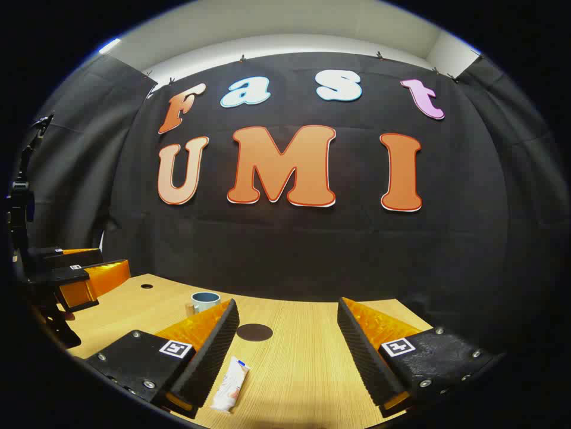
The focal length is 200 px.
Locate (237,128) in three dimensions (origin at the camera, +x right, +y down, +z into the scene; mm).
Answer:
(-177, -361, 627)

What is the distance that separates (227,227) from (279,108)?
521 mm

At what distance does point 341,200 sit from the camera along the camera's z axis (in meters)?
0.551

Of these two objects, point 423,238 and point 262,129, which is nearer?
point 423,238

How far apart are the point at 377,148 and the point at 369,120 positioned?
0.123m

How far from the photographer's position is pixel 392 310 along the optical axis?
45.7cm

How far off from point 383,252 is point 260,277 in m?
0.419

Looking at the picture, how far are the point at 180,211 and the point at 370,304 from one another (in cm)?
80.7

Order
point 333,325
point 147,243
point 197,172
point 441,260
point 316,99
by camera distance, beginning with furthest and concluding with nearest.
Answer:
point 147,243 → point 197,172 → point 316,99 → point 441,260 → point 333,325

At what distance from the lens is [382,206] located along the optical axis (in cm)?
52.2

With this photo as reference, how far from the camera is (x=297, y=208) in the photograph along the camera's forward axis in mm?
582

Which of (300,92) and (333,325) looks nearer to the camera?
(333,325)

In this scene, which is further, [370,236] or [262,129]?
[262,129]

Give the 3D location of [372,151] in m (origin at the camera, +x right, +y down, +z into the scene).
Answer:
(0.270, -0.225, 0.524)

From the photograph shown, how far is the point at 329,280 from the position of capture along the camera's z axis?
1.879ft

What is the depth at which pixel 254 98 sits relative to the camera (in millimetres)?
623

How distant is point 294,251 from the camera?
1.938ft

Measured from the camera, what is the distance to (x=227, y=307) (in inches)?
4.87

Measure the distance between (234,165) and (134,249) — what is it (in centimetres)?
68.7

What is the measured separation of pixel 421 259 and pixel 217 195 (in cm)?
74.9

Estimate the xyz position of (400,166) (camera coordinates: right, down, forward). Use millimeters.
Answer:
(360, -173, 501)

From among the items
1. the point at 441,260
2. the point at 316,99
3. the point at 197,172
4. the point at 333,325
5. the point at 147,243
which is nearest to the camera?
the point at 333,325

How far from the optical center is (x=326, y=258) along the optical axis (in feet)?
1.874
